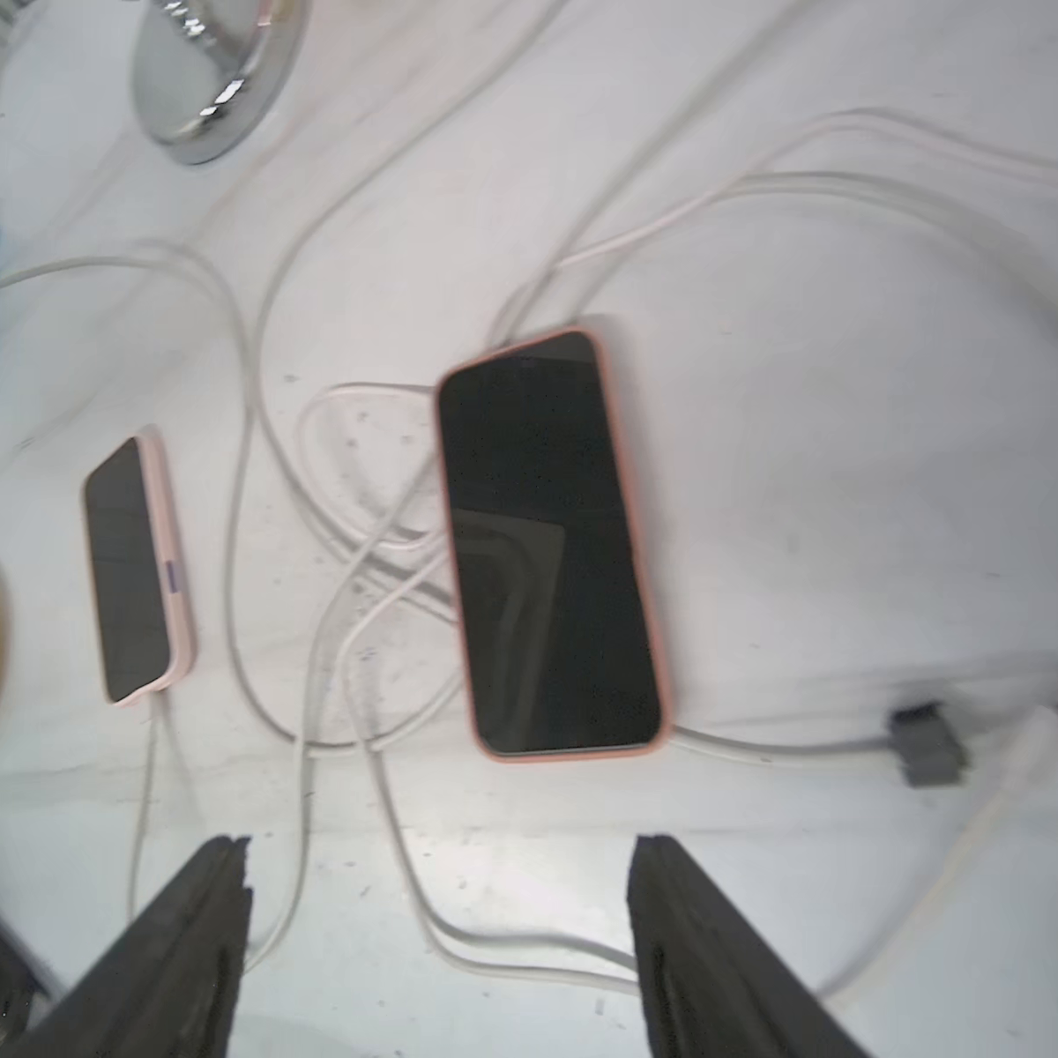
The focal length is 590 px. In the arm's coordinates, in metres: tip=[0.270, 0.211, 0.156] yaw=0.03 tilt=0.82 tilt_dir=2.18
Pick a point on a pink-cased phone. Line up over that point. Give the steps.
Pink-cased phone: pixel (625, 465)
Spot straight below the gripper: (637, 758)
Error right in the image: about 0.001 m
Error up in the image: about 0.097 m
Image right, in the arm's axes = (cos(yaw), sin(yaw)) = (cos(0.03), sin(0.03)) = (1.000, 0.030)
Image up, in the arm's axes = (-sin(yaw), cos(yaw)) = (-0.030, 1.000)
Move = error right * image right + error up * image up = 0.001 * (1.000, 0.030) + 0.097 * (-0.030, 1.000) = (-0.002, 0.097) m
Goal = tip + move = (0.270, 0.211) + (-0.002, 0.097) = (0.268, 0.308) m
Distance to move = sqrt((-0.002)^2 + 0.097^2) = 0.097 m
Lined up to begin with (within 0.02 m)? 0.097 >= 0.02, so no
